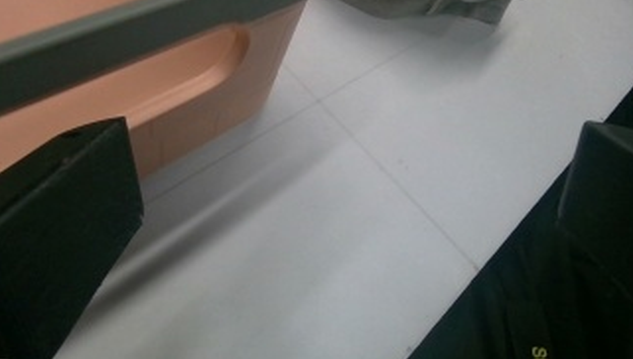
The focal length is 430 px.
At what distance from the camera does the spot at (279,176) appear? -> 7.2 inches
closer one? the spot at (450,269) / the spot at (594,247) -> the spot at (594,247)
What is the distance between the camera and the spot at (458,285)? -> 7.1 inches
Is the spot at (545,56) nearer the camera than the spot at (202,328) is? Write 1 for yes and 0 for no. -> 0
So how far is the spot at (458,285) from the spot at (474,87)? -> 4.7 inches
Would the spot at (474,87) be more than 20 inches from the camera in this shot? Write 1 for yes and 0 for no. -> 0
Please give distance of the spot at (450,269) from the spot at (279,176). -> 3.3 inches
